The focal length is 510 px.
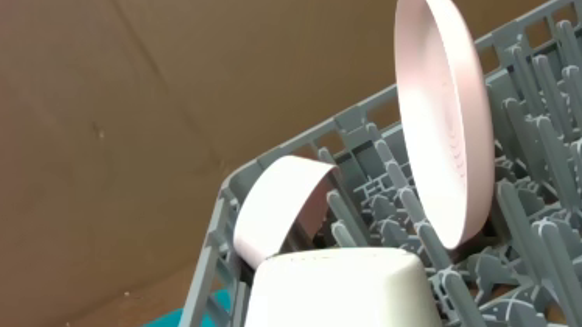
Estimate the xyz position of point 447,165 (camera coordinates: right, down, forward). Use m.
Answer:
(0.127, 0.002, 0.396)

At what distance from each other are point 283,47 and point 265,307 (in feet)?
1.22

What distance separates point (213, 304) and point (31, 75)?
15.35 inches

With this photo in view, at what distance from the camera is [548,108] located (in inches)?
18.28

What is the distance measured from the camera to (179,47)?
594mm

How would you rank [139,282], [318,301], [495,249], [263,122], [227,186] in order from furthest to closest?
1. [139,282]
2. [263,122]
3. [227,186]
4. [495,249]
5. [318,301]

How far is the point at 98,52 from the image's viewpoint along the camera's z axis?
1.966 feet

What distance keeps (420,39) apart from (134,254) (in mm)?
482

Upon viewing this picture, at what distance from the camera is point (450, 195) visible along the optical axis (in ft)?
1.24

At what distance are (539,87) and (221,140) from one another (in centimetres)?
37.1

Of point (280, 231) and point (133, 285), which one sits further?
point (133, 285)

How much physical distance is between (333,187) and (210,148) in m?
0.23

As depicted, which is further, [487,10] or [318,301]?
[487,10]

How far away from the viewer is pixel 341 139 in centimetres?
55.3

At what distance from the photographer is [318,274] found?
27.9 cm

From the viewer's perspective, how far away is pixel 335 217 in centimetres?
45.7

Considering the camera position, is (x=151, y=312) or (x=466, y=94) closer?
(x=466, y=94)

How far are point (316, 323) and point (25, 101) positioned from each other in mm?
504

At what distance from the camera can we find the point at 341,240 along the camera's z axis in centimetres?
42.0

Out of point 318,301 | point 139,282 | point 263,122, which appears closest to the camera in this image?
point 318,301

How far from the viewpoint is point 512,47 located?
1.650ft

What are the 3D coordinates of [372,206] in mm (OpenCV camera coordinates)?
(82, 43, 497)

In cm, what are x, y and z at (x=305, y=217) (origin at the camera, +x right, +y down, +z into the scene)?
(1.3, 4.4, 41.8)
